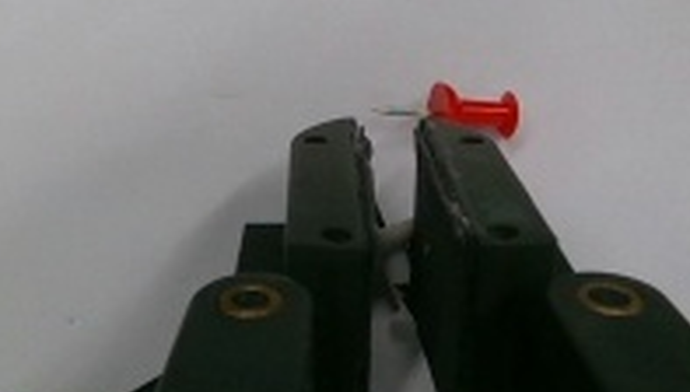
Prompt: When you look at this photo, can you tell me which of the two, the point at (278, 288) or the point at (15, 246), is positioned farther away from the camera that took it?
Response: the point at (15, 246)

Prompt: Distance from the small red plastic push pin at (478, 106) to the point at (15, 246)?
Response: about 2.8 inches

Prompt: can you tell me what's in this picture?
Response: a dark two-fingered gripper is reaching toward a red push pin lying on a plain, pale surface.

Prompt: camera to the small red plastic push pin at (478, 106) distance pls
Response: about 4.7 inches

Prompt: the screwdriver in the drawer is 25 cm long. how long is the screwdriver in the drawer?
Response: it's 25 cm long.

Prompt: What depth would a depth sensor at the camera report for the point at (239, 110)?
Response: about 4.7 inches

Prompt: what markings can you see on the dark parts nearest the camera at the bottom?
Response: each one has a brass-coloured ring around a hole.

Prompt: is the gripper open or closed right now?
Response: it's partly open, with a narrow gap between the fingers.

